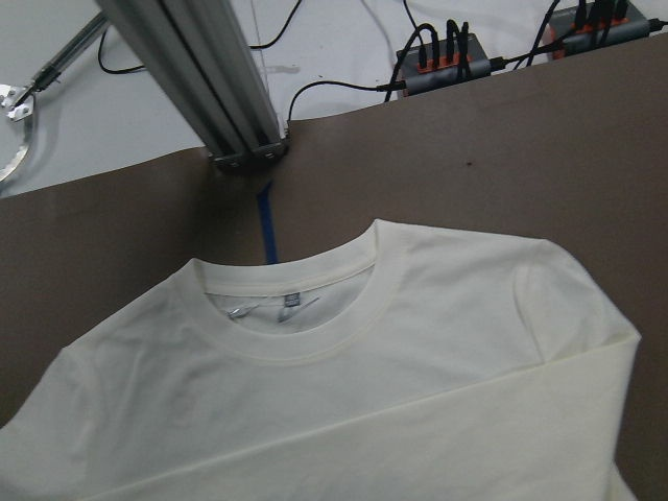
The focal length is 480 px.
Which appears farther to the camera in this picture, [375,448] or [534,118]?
[534,118]

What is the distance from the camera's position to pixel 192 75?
317mm

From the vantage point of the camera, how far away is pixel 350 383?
1.275ft

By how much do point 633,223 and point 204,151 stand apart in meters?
0.378

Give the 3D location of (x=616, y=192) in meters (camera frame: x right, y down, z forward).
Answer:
(0.235, -0.047, 0.402)

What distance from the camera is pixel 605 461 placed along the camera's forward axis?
33.6cm

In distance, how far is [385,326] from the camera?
39.7 cm

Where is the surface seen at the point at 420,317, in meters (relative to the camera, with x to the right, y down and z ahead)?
(0.069, 0.056, 0.395)

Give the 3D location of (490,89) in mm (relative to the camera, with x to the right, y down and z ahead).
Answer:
(141, -145, 439)

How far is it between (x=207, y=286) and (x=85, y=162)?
290 millimetres

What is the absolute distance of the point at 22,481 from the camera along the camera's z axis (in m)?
0.398

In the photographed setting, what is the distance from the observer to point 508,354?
0.380m

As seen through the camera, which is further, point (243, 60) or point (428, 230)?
point (428, 230)

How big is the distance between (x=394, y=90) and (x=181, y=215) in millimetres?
266

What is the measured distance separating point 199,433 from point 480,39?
516 millimetres

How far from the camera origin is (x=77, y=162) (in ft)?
1.929

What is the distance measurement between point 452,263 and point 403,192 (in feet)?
0.248

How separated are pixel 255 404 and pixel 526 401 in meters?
0.213

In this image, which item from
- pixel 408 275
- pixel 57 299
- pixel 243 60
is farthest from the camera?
pixel 57 299

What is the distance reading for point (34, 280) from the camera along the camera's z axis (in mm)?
443

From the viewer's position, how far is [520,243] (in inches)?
15.76

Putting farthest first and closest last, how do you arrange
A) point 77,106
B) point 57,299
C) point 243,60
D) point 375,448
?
point 77,106 > point 57,299 > point 375,448 > point 243,60

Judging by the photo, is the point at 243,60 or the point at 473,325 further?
the point at 473,325
